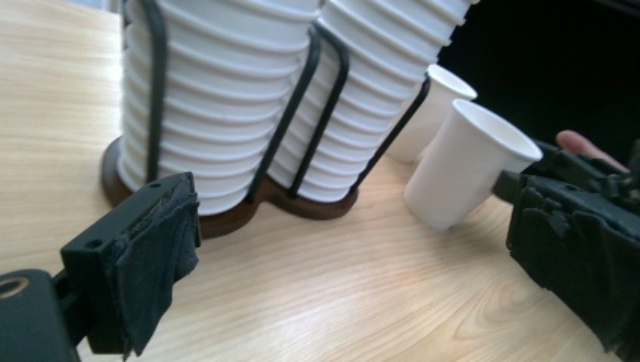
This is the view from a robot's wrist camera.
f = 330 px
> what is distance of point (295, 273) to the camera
Roughly 21.6 cm.
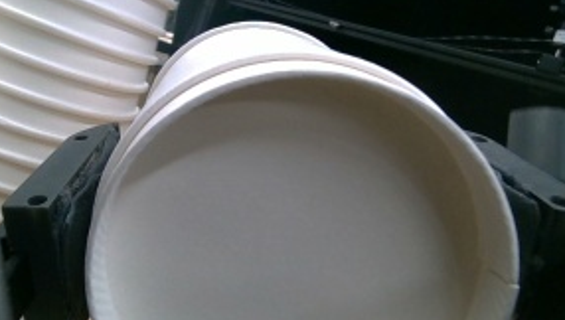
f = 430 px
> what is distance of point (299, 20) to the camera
Roughly 130.2 cm.
